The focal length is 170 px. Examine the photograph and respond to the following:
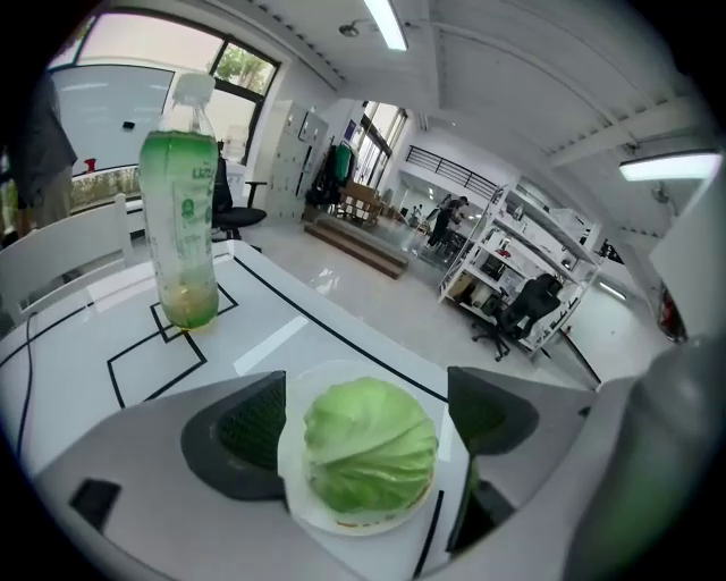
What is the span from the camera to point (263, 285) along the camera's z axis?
24.3 centimetres

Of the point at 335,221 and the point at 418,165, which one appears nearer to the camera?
the point at 335,221

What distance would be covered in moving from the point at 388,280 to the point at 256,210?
1.802 meters

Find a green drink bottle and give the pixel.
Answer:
(178, 215)

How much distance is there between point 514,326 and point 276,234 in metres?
3.289

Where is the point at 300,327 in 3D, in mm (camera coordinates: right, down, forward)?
(-85, 48, 210)

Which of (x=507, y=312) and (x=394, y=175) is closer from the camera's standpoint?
(x=507, y=312)

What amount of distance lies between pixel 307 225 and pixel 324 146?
4.637ft

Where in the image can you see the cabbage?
(370, 445)

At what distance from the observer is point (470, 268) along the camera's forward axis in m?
2.167

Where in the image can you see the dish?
(297, 505)

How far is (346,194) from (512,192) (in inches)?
113.61

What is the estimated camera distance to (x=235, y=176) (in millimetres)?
1511

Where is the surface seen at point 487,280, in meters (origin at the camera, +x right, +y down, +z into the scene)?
(1.684, -0.135, 2.090)

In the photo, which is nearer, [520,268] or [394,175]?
[520,268]

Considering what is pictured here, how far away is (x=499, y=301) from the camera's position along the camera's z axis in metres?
1.971

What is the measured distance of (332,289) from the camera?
173.1 centimetres

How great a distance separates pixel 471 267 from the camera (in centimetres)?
222.5

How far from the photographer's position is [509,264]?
189.7cm

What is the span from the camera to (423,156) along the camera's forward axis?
13.479 feet
